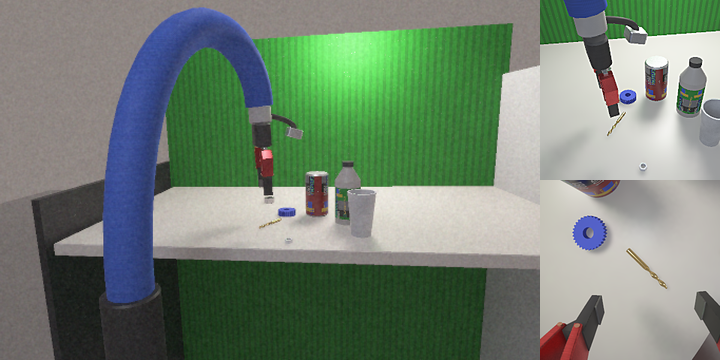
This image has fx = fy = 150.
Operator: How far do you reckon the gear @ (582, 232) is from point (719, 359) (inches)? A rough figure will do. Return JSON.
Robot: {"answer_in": 82}
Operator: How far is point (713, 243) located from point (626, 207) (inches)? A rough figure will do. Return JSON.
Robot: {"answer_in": 6}
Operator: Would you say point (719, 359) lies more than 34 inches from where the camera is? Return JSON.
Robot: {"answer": true}
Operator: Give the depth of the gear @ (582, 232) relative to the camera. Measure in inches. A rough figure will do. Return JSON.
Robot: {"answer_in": 8}
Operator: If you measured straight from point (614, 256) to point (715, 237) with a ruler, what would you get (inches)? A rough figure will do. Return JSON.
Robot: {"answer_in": 7}
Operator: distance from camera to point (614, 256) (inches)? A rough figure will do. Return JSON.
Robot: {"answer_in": 9}
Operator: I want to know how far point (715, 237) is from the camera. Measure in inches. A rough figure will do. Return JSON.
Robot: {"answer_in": 8}
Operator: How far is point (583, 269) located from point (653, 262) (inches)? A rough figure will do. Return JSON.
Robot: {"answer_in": 5}
